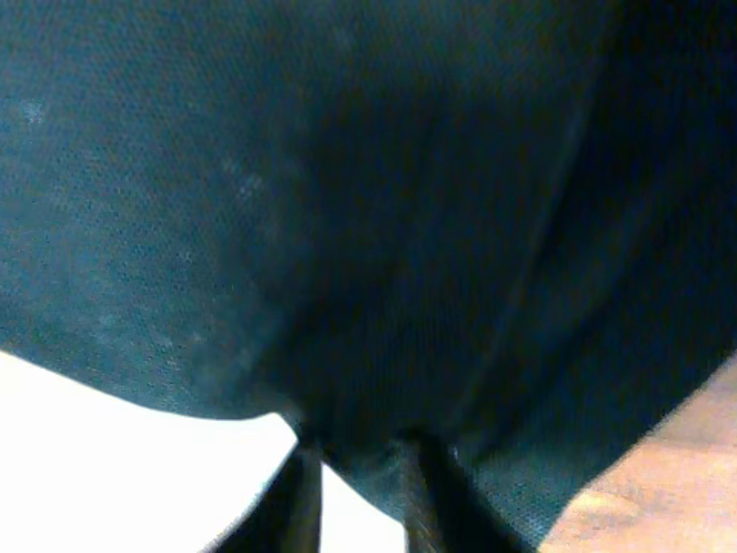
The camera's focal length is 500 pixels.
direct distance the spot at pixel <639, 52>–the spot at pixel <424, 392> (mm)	72
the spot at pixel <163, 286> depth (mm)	103
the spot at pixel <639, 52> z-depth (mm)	80
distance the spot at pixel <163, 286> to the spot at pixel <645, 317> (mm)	96
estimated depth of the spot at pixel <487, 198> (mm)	91
